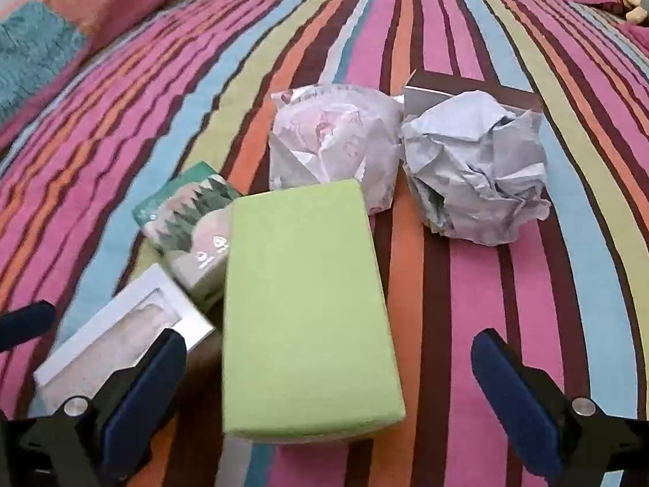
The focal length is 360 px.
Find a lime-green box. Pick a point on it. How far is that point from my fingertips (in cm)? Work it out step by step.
Where the fingertips would meet: pixel (333, 329), depth ~ 12.9 cm
Lime-green box: pixel (306, 311), depth ~ 9.7 cm
Forward = object depth - fingertip depth = 9.7 - 12.9 = -3.2 cm
Right of the fingertips ~ -0.8 cm
Down from the fingertips ~ -1.4 cm
Total distance = sqrt(forward**2 + right**2 + down**2) = sqrt((-3.2)**2 + (-0.8)**2 + (-1.4)**2) = 3.6 cm
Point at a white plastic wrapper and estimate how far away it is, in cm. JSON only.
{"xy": [329, 137], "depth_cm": 16.3}
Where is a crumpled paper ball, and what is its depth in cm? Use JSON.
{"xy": [474, 172], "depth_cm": 13.2}
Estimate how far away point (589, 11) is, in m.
0.47
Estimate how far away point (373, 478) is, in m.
0.11
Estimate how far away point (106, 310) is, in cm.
12.6
